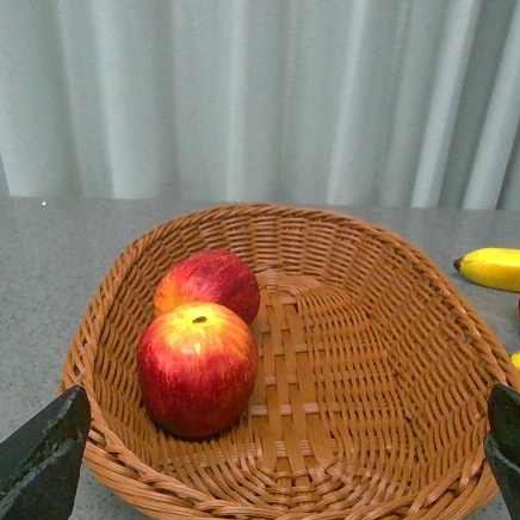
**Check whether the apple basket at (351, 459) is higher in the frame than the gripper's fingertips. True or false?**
false

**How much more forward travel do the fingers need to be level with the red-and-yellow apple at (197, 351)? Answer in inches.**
4.5 in

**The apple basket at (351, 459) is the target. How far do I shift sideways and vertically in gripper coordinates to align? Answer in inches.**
right by 2.0 in and down by 5.3 in

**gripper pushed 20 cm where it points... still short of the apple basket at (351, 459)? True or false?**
false

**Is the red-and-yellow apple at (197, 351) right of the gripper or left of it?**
left

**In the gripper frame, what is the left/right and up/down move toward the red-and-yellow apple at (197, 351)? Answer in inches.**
left by 1.1 in and down by 3.0 in

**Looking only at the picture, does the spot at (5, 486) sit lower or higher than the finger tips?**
lower

